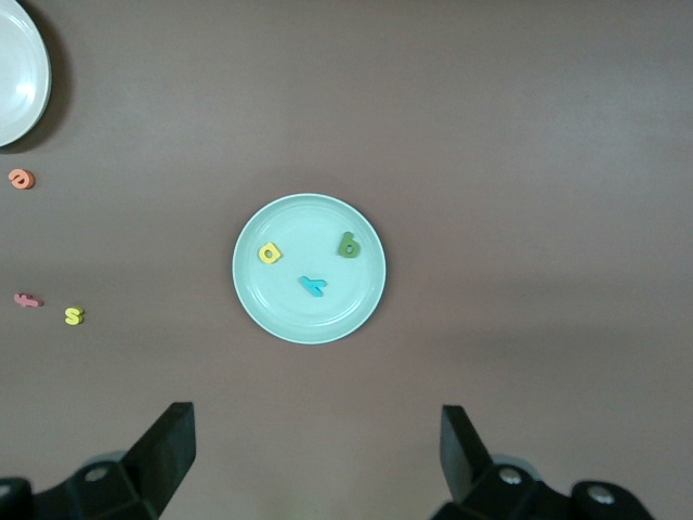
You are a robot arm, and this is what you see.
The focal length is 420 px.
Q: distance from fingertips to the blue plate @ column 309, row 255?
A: Looks like 40 cm.
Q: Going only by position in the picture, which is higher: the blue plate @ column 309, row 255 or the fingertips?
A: The blue plate @ column 309, row 255 is higher in the picture.
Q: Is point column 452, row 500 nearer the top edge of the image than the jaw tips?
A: No.
